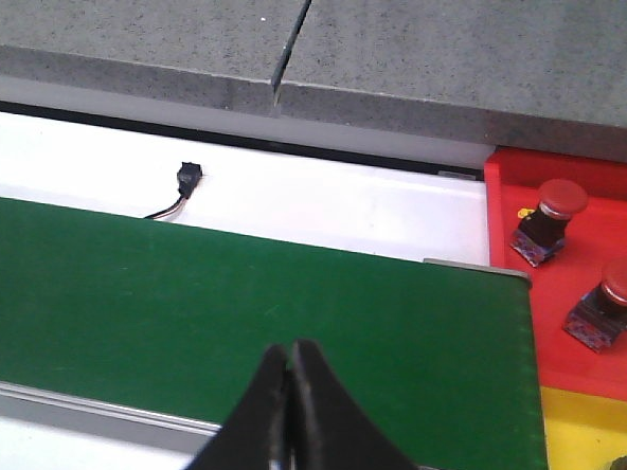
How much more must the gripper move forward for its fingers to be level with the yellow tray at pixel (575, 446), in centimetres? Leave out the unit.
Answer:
21
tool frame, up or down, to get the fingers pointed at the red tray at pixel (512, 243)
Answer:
down
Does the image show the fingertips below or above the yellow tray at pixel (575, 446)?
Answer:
above
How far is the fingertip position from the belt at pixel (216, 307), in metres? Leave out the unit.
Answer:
0.26
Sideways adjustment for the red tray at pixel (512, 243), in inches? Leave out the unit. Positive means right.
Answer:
8
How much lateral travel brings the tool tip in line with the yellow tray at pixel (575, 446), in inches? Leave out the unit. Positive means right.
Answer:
8
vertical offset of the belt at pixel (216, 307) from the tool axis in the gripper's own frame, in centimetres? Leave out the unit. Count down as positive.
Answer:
10
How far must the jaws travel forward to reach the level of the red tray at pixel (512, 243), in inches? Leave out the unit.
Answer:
14
